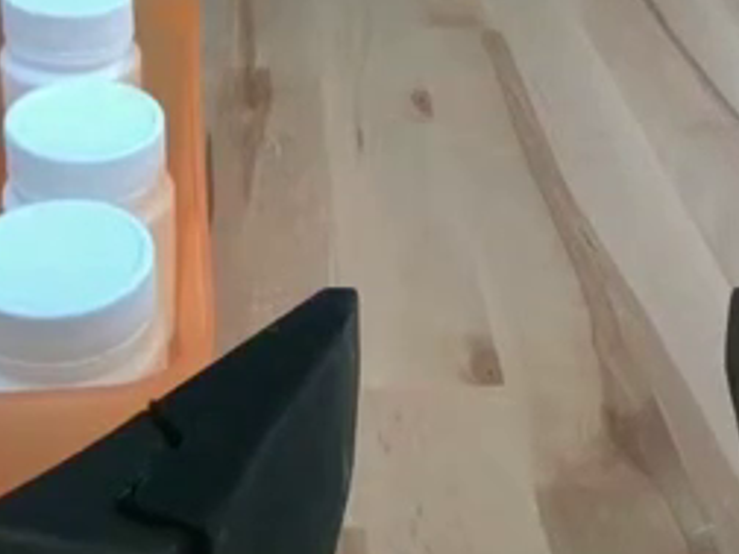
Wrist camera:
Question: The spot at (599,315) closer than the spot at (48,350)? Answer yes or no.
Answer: No

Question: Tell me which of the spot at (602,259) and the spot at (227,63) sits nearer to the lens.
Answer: spot at (602,259)

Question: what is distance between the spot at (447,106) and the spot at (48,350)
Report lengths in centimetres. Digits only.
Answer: 24.1

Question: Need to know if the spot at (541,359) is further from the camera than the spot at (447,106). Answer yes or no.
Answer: No

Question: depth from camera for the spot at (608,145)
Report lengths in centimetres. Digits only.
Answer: 38.0

